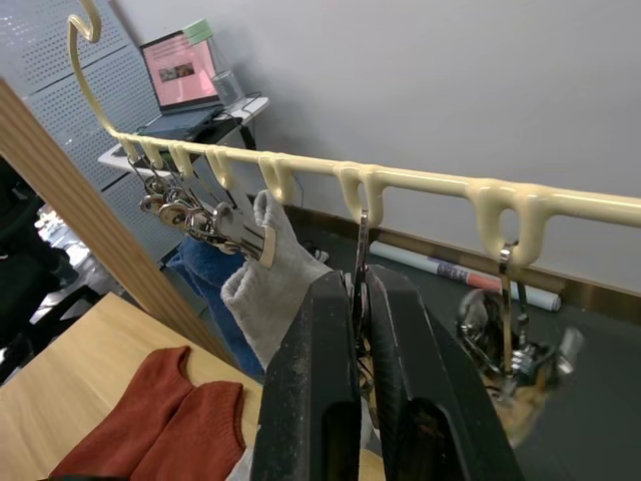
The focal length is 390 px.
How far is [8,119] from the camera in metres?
0.377

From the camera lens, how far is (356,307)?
9.2 cm

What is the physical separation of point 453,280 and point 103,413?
3.334 feet

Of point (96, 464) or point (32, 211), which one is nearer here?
point (96, 464)

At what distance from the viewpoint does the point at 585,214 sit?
8.6 centimetres

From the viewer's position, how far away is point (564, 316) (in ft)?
3.372

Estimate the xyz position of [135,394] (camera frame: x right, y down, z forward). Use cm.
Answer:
(-19.0, 16.1, 39.9)

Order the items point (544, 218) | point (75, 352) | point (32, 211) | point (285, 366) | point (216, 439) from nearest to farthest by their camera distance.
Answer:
point (285, 366) < point (544, 218) < point (216, 439) < point (75, 352) < point (32, 211)

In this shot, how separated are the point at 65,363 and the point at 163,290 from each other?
145 millimetres

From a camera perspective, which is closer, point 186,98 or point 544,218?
point 544,218

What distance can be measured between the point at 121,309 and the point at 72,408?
0.462ft

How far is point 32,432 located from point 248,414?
26.1 cm

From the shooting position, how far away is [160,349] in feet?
1.422

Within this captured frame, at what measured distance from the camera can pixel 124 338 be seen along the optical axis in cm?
48.2

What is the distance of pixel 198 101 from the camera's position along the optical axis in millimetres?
1271

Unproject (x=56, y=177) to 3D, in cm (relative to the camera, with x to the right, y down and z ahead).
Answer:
(-28.1, -6.5, 41.3)

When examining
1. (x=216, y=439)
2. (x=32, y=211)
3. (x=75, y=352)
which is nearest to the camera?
(x=216, y=439)

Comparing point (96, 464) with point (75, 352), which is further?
point (75, 352)

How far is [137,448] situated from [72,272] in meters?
1.126

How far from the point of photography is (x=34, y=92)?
1.320 m

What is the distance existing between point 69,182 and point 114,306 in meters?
0.198

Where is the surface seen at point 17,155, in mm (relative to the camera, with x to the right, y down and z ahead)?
(-299, -82, 381)

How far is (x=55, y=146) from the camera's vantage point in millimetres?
405
